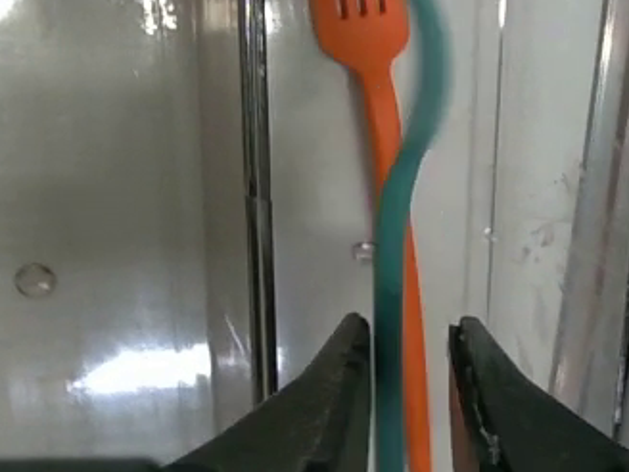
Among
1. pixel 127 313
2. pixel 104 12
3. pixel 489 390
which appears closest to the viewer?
pixel 489 390

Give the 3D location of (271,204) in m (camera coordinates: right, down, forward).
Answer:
(-0.010, -0.008, 0.182)

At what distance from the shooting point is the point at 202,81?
0.561 ft

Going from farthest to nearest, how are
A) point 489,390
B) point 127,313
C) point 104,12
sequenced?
point 127,313, point 104,12, point 489,390

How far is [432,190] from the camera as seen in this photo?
0.630 ft

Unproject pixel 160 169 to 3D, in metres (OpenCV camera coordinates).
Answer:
(-0.034, -0.015, 0.174)

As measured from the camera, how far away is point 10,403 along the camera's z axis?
181mm

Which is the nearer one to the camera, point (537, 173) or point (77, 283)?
point (77, 283)

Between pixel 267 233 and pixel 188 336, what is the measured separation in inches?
1.25

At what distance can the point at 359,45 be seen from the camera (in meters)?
0.173

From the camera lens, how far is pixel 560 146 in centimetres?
19.9

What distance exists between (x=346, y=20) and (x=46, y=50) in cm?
6.3

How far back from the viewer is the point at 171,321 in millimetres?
185

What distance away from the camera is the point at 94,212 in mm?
173

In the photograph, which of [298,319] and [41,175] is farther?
[298,319]

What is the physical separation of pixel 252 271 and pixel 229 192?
1.9 cm

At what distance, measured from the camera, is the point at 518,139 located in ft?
0.639

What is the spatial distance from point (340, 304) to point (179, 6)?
3.18 inches

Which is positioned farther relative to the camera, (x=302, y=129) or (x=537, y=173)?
(x=537, y=173)

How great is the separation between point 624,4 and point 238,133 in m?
0.110

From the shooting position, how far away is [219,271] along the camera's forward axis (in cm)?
18.4

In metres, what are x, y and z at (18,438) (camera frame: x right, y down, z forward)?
(-0.067, 0.046, 0.184)

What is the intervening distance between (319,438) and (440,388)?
12.8cm
